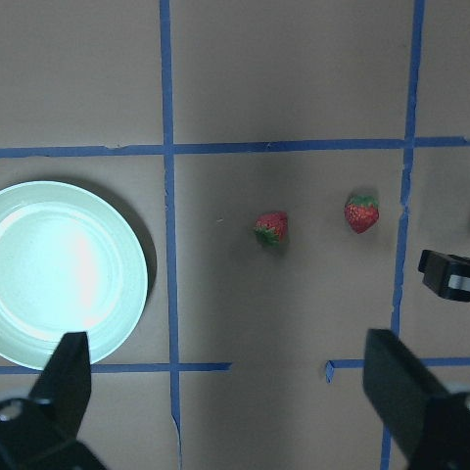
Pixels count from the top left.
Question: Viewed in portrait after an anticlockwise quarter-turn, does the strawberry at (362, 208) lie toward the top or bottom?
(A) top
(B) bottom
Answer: (A) top

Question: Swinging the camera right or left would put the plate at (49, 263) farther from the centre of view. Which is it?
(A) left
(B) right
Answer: (B) right

